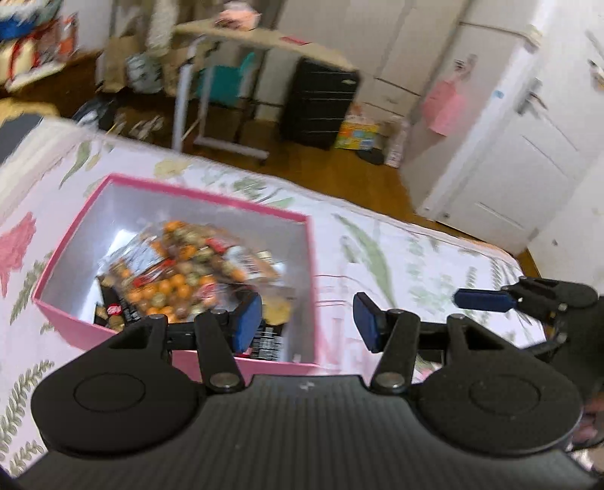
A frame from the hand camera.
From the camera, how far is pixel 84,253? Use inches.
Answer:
10.7
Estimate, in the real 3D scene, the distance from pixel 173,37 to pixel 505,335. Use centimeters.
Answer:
168.6
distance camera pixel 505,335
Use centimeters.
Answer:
45.6
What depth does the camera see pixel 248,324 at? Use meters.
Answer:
0.115
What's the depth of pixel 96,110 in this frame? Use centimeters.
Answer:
77.3
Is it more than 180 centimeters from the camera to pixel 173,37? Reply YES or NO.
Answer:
NO.
